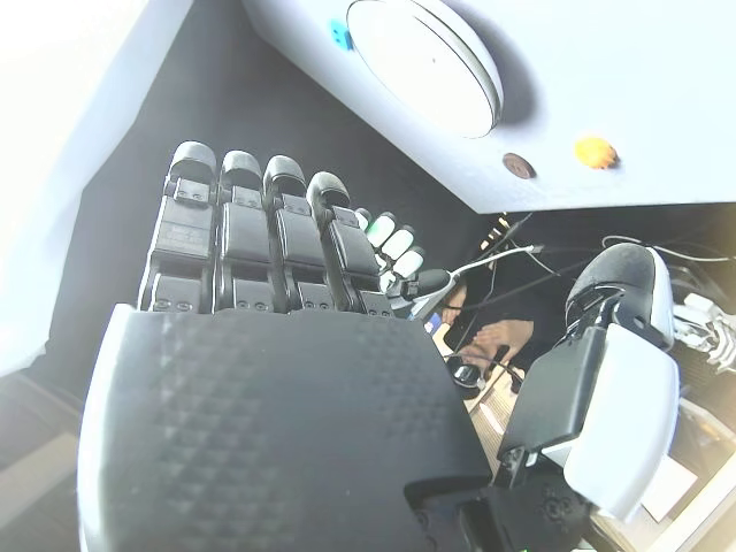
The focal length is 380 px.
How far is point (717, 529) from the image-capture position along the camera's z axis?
1.137 ft
